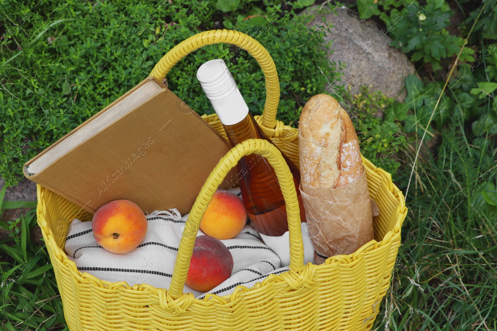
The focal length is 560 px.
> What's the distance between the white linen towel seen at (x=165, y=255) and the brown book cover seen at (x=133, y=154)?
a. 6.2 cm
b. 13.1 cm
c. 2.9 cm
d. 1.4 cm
b
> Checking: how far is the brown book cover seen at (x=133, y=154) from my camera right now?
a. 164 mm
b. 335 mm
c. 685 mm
c
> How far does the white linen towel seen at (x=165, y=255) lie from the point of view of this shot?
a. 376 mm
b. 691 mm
b
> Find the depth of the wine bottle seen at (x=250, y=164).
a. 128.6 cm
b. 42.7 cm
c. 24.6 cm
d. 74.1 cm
d
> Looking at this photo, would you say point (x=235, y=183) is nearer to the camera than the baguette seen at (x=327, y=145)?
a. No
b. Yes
a
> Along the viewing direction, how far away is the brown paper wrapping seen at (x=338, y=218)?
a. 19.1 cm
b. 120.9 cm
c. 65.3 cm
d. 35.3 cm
c
